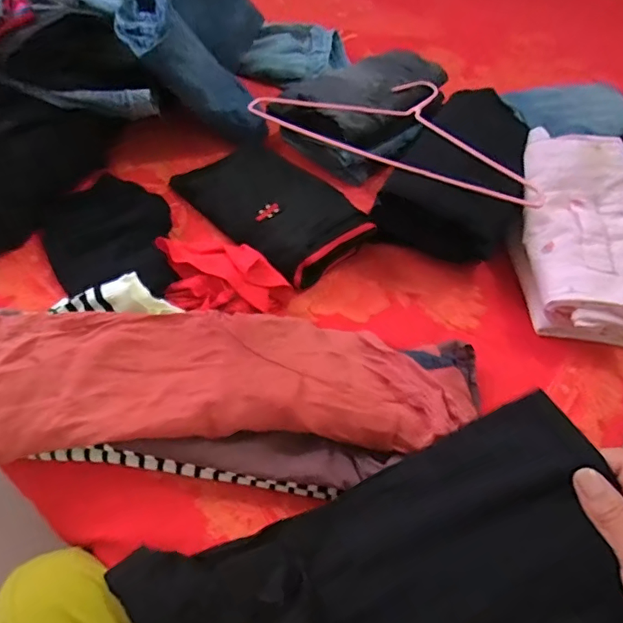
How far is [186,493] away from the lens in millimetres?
473

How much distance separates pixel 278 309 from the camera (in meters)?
0.611

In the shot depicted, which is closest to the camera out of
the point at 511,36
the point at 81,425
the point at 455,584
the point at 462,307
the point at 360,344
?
the point at 455,584

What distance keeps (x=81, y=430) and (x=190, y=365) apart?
0.355 feet

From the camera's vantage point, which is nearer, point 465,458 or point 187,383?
point 465,458

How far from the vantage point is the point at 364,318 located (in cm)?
63.5

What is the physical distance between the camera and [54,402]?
45.4cm

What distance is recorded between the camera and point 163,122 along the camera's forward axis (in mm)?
754

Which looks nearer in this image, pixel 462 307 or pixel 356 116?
pixel 462 307

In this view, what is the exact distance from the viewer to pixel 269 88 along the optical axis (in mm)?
928

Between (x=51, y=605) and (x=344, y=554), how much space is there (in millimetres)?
233

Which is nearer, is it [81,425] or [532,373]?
[81,425]

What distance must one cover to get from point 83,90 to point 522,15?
1.106 meters

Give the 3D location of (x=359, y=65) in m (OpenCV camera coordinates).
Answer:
(0.078, -0.402, 0.830)

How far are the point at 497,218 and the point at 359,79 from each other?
0.334 m

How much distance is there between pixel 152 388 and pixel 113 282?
6.30 inches

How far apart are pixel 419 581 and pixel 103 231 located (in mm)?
556

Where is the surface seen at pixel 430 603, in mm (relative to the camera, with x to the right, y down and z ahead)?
(94, 231, 400)

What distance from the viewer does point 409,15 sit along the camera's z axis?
4.114ft

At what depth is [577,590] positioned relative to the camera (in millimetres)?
356

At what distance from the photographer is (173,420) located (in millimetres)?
451

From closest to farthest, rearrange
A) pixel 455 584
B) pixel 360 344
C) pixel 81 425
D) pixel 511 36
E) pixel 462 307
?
pixel 455 584 < pixel 81 425 < pixel 360 344 < pixel 462 307 < pixel 511 36

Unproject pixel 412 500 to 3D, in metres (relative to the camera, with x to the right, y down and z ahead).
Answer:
(0.085, 0.159, 0.425)
